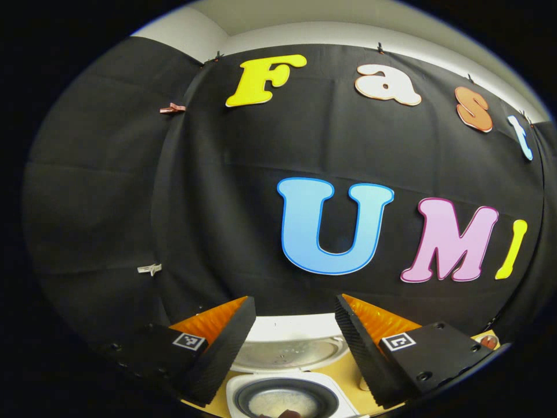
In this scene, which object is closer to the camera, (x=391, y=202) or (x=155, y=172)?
(x=391, y=202)

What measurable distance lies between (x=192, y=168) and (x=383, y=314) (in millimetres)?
673

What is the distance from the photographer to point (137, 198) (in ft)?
1.767

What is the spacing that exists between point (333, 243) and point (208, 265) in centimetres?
43.5

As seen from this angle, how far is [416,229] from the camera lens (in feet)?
1.371

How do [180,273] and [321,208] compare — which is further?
[180,273]

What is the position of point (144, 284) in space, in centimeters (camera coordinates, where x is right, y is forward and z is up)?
(-54.1, 53.7, -32.8)

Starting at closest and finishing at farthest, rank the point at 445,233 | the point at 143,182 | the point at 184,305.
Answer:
the point at 445,233 < the point at 143,182 < the point at 184,305

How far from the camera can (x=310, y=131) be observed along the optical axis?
0.498 m

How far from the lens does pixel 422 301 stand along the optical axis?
390mm

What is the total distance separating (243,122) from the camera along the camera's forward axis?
56.5 centimetres

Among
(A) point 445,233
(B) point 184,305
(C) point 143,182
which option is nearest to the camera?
(A) point 445,233

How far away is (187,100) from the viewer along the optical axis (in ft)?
1.956

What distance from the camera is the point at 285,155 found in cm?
52.6

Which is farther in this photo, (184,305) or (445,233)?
(184,305)

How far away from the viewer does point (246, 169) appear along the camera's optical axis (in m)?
0.565

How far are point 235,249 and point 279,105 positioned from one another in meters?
0.551

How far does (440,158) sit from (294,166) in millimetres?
454

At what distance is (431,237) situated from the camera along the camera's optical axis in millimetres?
397

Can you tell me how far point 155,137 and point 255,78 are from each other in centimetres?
46.0

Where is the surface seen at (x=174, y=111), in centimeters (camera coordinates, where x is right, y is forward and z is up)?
(-43.1, 56.9, 44.9)

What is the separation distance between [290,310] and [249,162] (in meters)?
0.555

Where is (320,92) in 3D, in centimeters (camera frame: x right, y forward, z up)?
(12.7, 48.6, 43.6)
